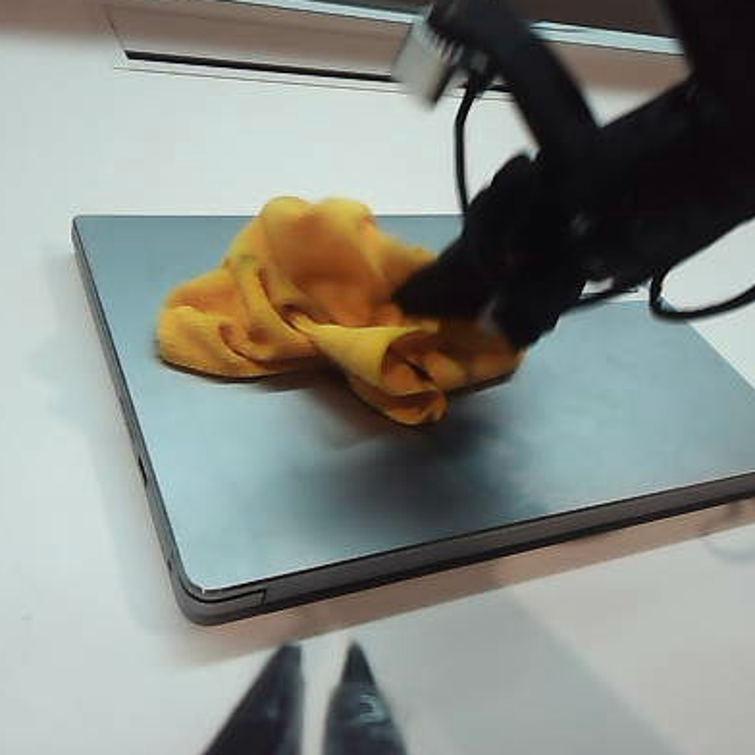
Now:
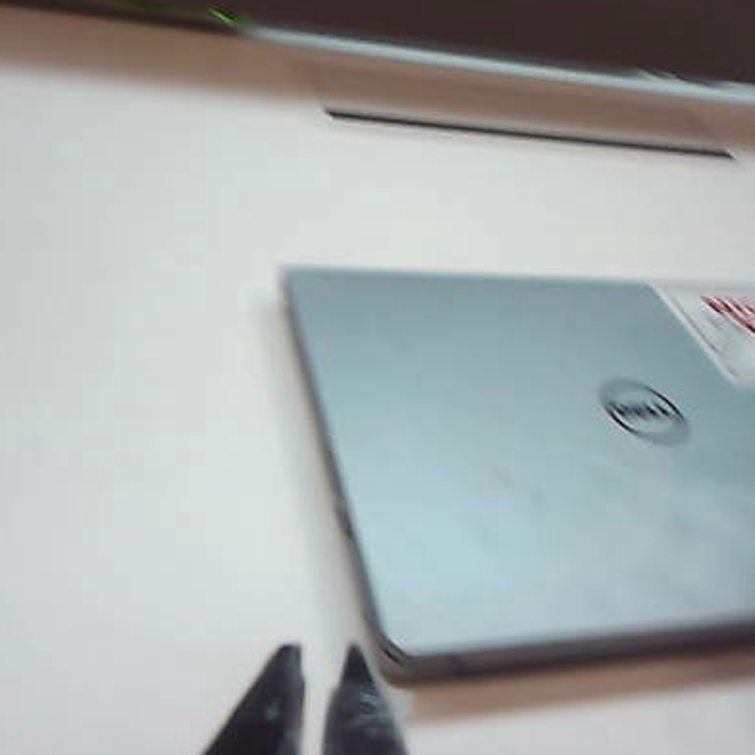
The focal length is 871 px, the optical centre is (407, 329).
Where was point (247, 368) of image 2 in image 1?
[37, 324]
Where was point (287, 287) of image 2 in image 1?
[77, 236]
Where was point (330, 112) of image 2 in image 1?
[126, 54]
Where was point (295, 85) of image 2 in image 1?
[88, 26]
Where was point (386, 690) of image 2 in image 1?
[191, 631]
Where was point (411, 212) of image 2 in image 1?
[217, 155]
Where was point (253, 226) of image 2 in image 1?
[41, 175]
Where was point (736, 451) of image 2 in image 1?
[538, 367]
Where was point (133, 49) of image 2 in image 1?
out of view
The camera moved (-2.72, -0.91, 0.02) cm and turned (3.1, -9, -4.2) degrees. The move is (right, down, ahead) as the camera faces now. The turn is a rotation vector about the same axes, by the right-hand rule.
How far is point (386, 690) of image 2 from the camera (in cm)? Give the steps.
Match in image 1: (191, 631)
Lens distortion: small
With the camera's turn undone = (191, 631) rotated by (-3.1, 9, 4.2) degrees = (306, 664)
Parallax in x = 306 - 386 = -80 px
Pixels from centre = 306 - 407 = -101 px
Depth = (focal length · move right - pixels from centre · move ahead) / parallax = (871 · (-2.72) - (-101) · 0.02) / (-80) = (-2369.12 - (-2.02)) / (-80) = -2367.1 / (-80) = 29.6 cm
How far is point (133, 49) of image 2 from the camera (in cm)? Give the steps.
Match in image 1: out of view, so can't triangulate
Depth ≈ 68.3 cm
